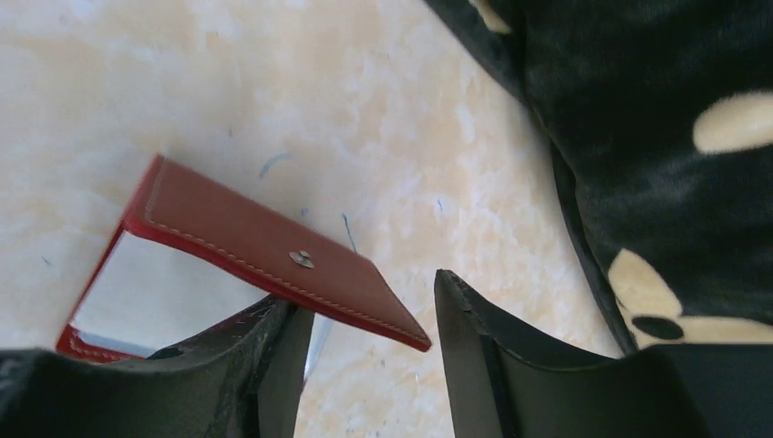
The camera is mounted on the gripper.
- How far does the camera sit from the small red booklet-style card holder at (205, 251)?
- about 100 millimeters
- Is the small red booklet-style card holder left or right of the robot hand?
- left
